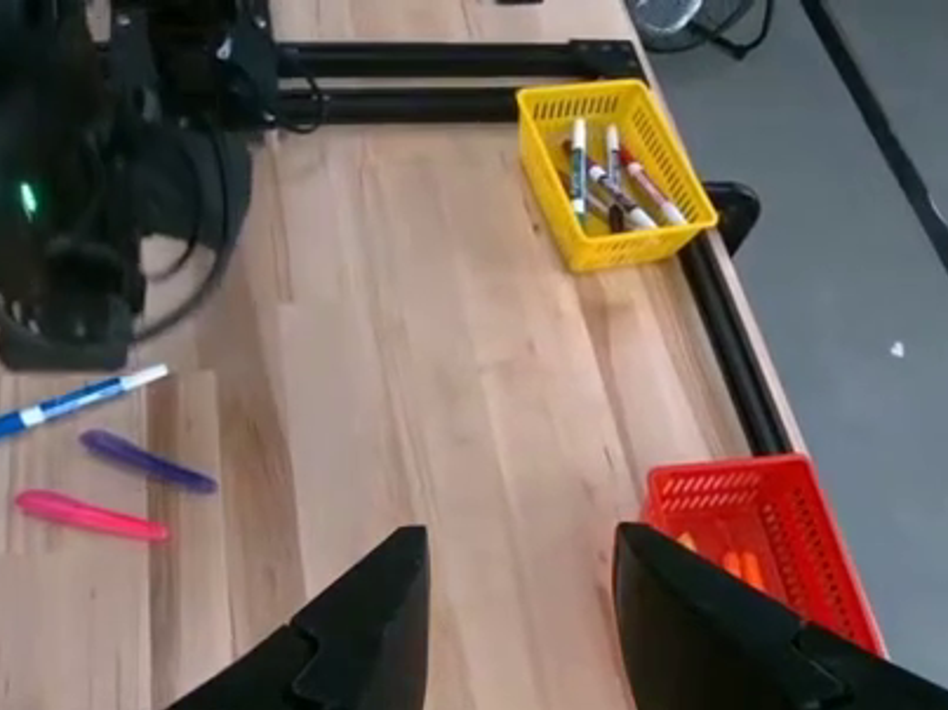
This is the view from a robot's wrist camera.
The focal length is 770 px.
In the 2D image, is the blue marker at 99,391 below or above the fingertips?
above
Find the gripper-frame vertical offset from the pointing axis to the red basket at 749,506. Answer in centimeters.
down 17.7 cm
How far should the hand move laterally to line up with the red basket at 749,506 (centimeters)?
right 18.6 cm
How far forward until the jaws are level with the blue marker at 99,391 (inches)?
14.3 in
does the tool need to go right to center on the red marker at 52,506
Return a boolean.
false
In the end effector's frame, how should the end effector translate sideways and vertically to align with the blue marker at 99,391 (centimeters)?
left 23.7 cm and down 9.5 cm
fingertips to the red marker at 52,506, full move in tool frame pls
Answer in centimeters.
left 24.6 cm, down 14.6 cm and forward 30.1 cm
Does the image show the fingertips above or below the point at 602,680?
above
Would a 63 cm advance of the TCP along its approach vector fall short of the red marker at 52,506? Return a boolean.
false
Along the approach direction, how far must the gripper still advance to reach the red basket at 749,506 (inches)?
14.3 in
